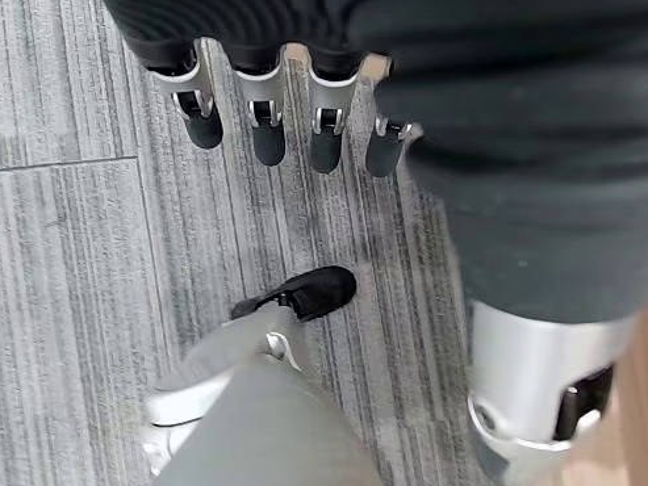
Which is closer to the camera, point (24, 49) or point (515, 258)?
point (515, 258)

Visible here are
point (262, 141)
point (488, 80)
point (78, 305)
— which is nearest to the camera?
point (488, 80)

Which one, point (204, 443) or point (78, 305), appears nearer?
point (204, 443)

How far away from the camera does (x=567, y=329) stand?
0.249 feet

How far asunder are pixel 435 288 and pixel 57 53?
624mm

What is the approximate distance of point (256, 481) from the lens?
0.401 feet

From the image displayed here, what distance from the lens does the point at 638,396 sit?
1.967ft

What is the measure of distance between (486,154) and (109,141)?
0.587 metres

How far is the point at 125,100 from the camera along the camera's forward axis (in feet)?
1.821

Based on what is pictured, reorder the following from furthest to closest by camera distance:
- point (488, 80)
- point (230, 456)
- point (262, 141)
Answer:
1. point (262, 141)
2. point (230, 456)
3. point (488, 80)

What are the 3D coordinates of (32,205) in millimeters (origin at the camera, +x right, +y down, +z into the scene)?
(-384, -49, 519)

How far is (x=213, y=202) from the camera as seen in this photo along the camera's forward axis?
56.9 cm

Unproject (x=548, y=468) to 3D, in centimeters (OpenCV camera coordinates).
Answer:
(5.2, 5.3, 9.8)

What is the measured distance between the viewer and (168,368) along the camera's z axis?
53.8 cm

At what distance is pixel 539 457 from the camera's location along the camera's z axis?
3.62 inches

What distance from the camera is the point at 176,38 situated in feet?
0.296

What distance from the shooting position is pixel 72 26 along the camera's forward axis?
54.9 centimetres

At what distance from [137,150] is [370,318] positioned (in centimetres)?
40.4

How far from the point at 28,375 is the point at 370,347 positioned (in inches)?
18.13

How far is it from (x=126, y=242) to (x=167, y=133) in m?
0.161

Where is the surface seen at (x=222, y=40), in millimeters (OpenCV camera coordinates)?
(-21, -42, 85)

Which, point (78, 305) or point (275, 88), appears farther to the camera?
point (78, 305)

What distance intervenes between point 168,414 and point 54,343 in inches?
13.31
